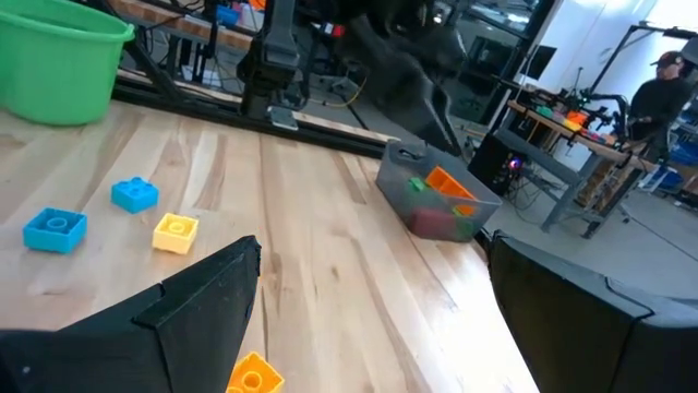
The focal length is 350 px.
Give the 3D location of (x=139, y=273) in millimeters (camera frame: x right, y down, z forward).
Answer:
(-182, 70, 308)

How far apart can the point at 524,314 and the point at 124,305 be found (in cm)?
8.9

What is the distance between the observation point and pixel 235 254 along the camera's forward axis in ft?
0.296

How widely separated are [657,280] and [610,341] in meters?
4.129

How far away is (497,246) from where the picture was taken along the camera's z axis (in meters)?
0.100

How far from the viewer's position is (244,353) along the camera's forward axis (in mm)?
277

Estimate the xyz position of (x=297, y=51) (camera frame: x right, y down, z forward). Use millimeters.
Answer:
(-87, -248, 621)

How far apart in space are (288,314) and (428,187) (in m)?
0.285

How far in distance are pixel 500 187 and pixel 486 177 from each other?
0.526 ft

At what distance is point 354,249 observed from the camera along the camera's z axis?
45.0 centimetres

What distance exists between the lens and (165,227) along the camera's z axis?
1.109 ft

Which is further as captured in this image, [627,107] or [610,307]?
[627,107]

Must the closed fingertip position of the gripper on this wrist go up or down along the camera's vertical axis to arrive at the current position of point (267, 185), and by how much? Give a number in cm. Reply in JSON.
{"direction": "up", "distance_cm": 3.1}

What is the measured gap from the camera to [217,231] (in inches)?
15.37

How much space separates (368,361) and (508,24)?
5865 millimetres

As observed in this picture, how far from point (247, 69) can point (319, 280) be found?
1.387 ft

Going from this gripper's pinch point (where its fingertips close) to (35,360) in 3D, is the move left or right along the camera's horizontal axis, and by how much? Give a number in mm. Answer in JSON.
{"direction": "left", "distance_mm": 44}

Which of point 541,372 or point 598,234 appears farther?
point 598,234

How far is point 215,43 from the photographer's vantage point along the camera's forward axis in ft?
4.845

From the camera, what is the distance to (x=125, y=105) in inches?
23.05

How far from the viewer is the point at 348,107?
4.689 meters

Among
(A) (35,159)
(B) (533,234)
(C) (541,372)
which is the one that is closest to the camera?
(C) (541,372)

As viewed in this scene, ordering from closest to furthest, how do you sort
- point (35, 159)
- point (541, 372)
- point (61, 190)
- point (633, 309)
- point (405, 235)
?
point (633, 309) → point (541, 372) → point (61, 190) → point (35, 159) → point (405, 235)

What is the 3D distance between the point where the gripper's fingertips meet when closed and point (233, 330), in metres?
0.047

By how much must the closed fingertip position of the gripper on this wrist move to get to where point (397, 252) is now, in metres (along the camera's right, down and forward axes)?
(0.058, 0.061, 0.370)

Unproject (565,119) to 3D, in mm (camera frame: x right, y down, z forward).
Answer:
(2153, -725, 3463)

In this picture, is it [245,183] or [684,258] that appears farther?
[684,258]
